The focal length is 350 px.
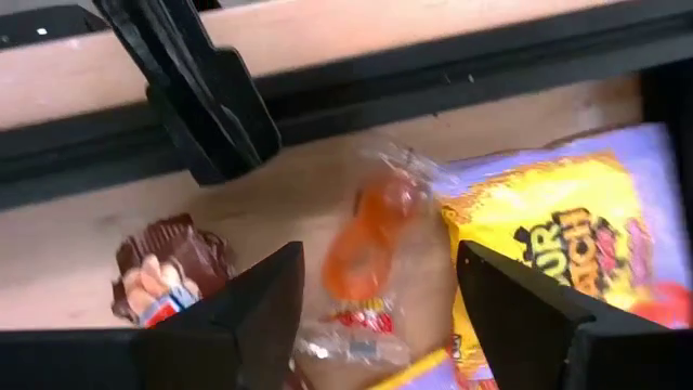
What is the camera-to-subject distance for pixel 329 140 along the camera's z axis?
114mm

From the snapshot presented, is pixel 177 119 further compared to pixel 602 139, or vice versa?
pixel 602 139

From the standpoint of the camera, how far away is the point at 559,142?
121 millimetres

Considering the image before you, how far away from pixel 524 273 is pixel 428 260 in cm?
4.5

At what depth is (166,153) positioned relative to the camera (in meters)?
0.10

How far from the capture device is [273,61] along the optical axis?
0.10 meters

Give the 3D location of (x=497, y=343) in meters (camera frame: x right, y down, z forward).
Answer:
(0.034, 0.035, 0.083)

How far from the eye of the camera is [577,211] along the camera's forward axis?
0.384 ft

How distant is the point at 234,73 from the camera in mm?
79

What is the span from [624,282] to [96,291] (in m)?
0.18

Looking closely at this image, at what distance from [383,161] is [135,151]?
2.88 inches

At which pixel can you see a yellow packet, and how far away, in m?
(547,244), 0.117 m

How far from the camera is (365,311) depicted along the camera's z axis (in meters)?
0.12

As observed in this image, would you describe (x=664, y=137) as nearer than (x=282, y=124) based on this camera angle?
No

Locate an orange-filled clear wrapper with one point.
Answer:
(374,244)

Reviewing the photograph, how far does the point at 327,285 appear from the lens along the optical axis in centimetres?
12.0

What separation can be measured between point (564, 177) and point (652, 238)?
0.04 meters

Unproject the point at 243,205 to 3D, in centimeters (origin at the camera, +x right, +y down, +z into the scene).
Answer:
(-3.6, 0.3, 11.4)
